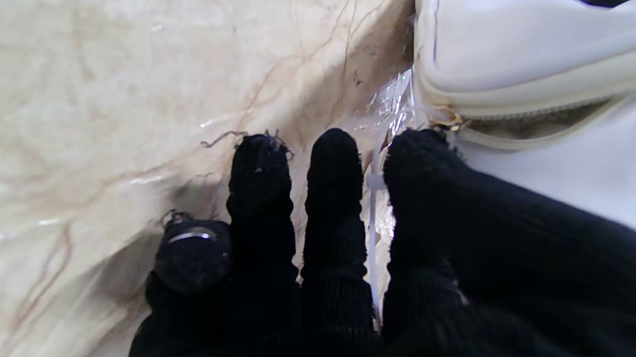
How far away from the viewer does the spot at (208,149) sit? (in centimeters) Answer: Close to 11.1 cm.
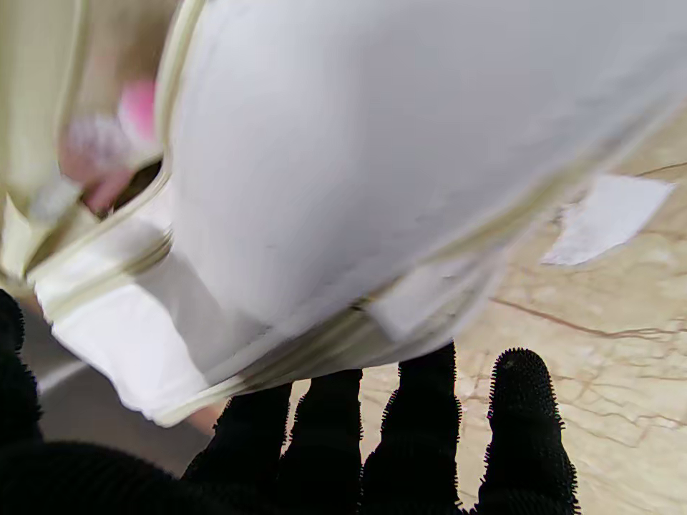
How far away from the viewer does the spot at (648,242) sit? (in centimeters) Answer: Close to 17.3 cm.
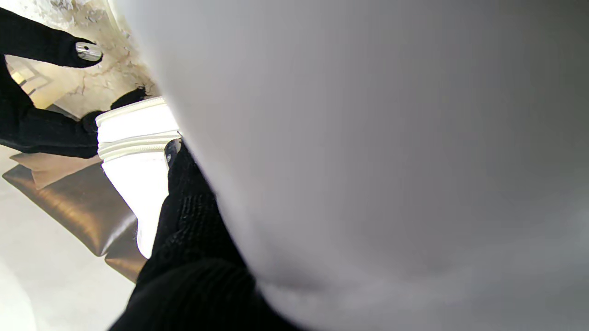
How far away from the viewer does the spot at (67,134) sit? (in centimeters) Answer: Close to 17.7 cm.
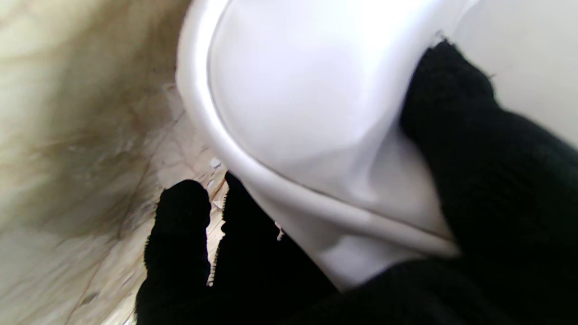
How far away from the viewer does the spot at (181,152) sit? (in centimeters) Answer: Close to 10.5 cm.
